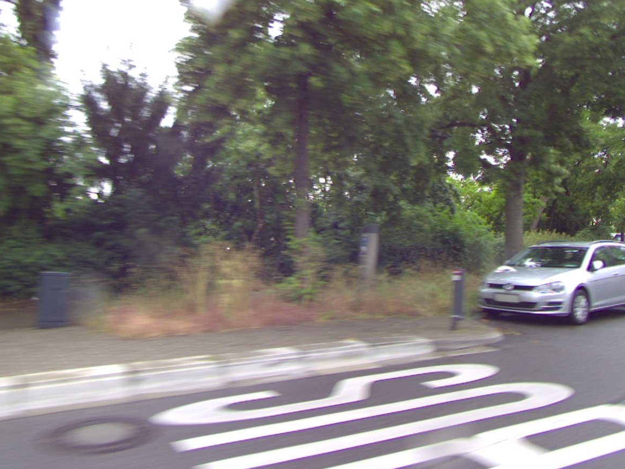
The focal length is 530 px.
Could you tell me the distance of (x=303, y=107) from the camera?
9.90 meters

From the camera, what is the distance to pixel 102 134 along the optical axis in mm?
10819

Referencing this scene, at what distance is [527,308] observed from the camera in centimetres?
1010

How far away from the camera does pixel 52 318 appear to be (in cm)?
792

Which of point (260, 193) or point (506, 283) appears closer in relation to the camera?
point (506, 283)

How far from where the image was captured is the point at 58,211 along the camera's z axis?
11877 millimetres

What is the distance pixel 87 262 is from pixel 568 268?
30.2ft

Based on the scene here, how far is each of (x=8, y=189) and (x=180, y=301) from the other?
4.81m

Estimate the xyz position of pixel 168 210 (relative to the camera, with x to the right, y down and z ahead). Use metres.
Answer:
(-3.52, -0.56, 12.46)

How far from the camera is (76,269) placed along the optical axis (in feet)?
33.4

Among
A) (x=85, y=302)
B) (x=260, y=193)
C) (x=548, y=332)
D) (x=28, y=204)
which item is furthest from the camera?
(x=260, y=193)

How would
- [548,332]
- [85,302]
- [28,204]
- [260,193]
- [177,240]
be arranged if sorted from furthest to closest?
[260,193], [177,240], [28,204], [85,302], [548,332]

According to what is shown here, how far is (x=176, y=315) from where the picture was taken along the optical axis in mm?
7683

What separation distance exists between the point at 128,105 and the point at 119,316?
4.96 m

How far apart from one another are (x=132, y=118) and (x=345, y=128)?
4.50 m

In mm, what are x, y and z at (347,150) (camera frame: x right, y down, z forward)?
(672, -1616, 10672)

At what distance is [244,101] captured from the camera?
8.34 metres

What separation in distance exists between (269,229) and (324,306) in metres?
9.96

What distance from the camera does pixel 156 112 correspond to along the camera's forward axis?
11526mm

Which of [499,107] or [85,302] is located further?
[499,107]

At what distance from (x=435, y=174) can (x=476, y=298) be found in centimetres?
1151

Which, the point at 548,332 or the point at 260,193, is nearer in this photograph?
the point at 548,332

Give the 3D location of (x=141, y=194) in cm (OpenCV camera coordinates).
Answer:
(-429, -97, 1274)
